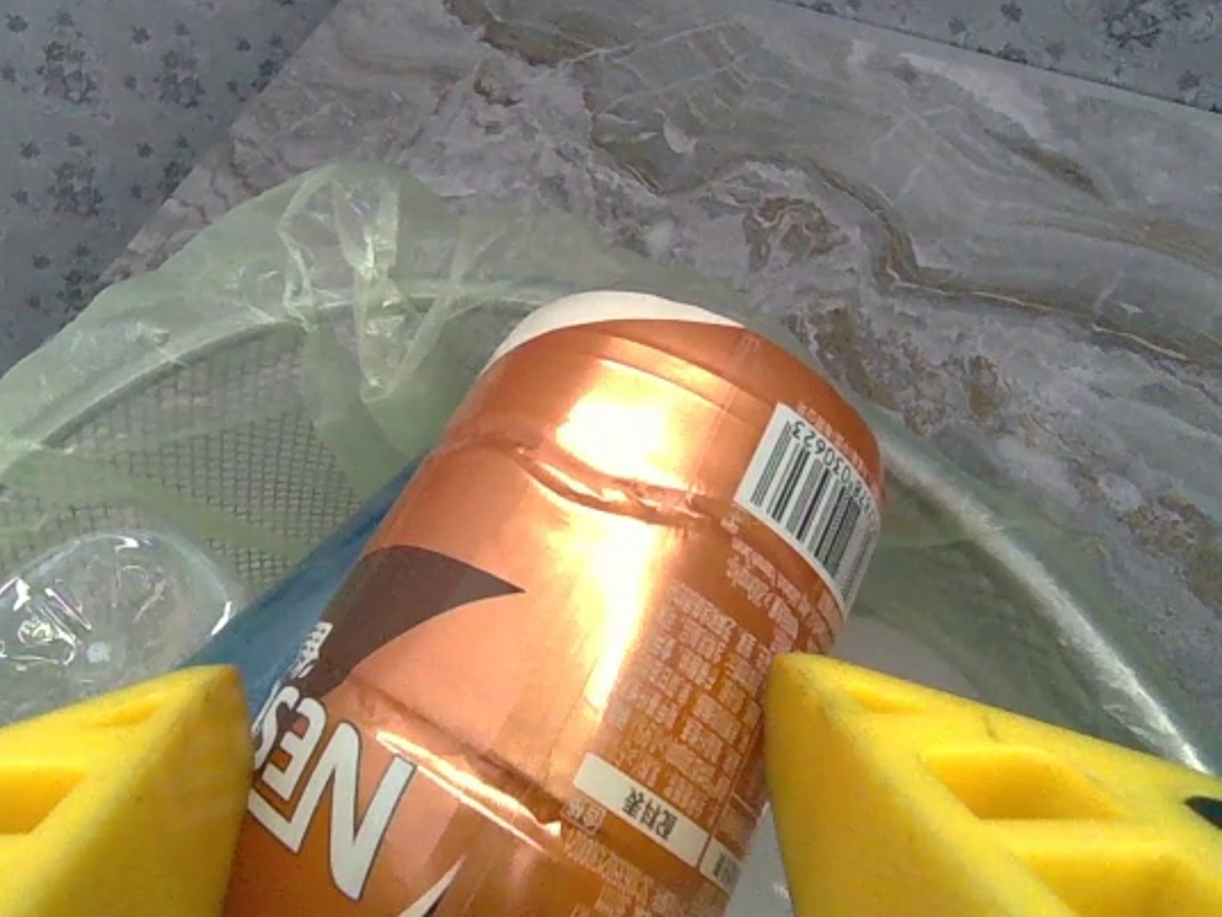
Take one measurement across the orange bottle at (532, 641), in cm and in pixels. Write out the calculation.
True size ≈ 4.7 cm
Edge pixels: (357, 568), (763, 737)
Size in the image = √((763 - 357)² + (737 - 568)²) = 440 px
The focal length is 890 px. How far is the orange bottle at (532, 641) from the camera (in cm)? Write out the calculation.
Depth = focal length · true size / size in the image = 890 · 4.7 / 440 = 9.5 cm
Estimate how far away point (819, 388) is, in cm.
10.7
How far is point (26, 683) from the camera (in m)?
0.177
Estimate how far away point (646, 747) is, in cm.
8.3
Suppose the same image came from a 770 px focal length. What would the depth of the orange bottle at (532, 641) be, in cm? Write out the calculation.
Depth = focal length · true size / size in the image = 770 · 4.7 / 440 = 8.2 cm
